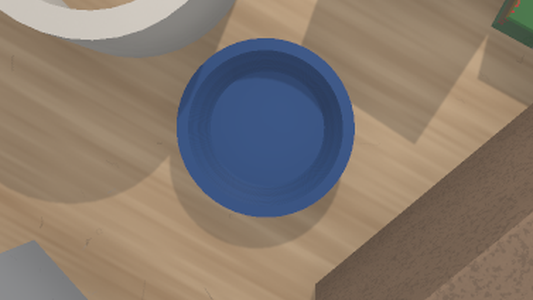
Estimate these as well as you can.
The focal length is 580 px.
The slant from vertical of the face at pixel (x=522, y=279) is 90 deg.
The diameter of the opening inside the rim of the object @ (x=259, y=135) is 6.0 centimetres.
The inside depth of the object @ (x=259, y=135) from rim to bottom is 0.9 centimetres.
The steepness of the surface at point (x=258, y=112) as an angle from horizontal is 0 deg.
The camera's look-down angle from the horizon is 85 deg.
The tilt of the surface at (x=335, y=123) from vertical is 40 deg.
